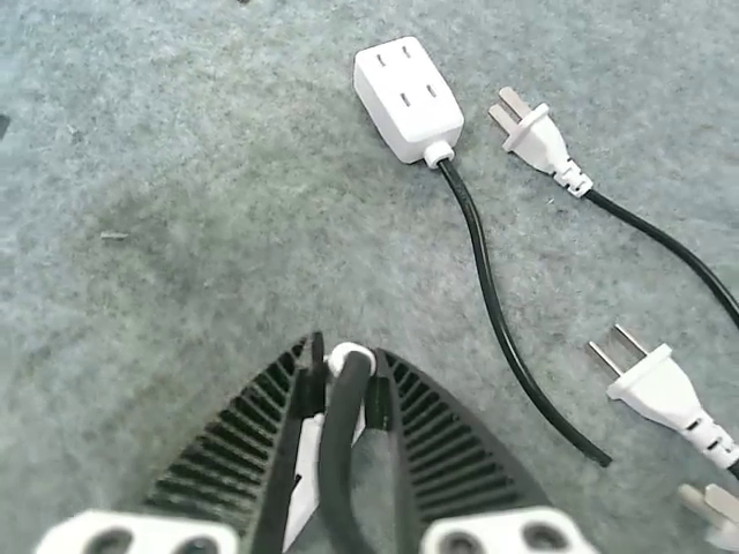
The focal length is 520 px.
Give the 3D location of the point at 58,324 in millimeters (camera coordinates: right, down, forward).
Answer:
(-113, 20, 195)

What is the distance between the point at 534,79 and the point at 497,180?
0.07m

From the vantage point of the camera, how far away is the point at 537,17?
285mm

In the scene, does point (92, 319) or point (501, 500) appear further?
point (92, 319)

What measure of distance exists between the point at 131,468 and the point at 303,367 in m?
0.09

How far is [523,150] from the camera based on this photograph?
9.19 inches

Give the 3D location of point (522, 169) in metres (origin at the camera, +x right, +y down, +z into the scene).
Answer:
(0.073, -0.047, 0.240)

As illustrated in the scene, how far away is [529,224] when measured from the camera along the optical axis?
229 millimetres

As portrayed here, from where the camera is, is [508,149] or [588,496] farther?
[508,149]

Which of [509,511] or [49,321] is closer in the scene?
[509,511]

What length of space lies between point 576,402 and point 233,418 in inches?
5.34

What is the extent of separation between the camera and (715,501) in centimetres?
16.4

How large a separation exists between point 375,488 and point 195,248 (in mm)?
118

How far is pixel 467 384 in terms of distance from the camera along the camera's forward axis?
0.19m

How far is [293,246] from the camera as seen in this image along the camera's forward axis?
22.0 centimetres

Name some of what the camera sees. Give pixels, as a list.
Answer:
- held socket (303, 458)
- black cord (336, 451)

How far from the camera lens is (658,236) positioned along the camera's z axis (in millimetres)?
216

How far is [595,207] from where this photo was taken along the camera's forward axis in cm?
23.3
